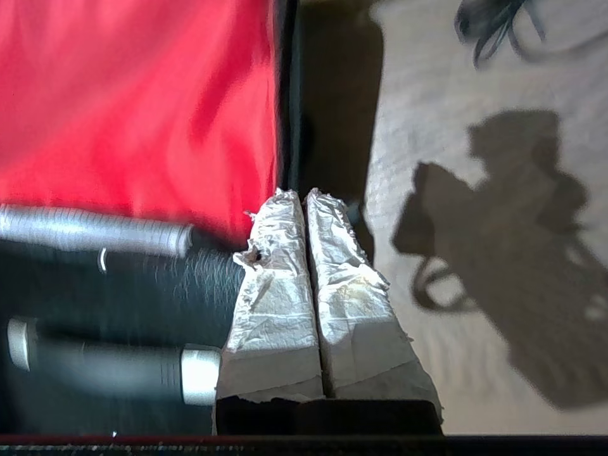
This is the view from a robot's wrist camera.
1. Compare the depth of point (475, 250) and point (153, 183); which is closer to the camera? Tell me briefly.
Comparing point (475, 250) with point (153, 183), the nearer to the camera is point (153, 183).
2. Which of the two, point (558, 120) or the case at (125, 292), is further from the camera? Tell me briefly.
Of point (558, 120) and the case at (125, 292), the one farther from the camera is point (558, 120).
3. How far does point (380, 206) lie from the point of view of this shot? Tell me briefly.
Looking through the camera, point (380, 206) is about 393 mm away.
4. Can you tell how far point (543, 75) is from the camera? Tell me briefly.
Relative to the camera, point (543, 75) sits at a depth of 349 mm.
5. Does point (562, 96) fall at a range of less than 510 mm from the camera? Return a boolean.
true
6. How far does the camera sit from point (352, 192)? Tell me briefly.
Relative to the camera, point (352, 192) sits at a depth of 397 mm.
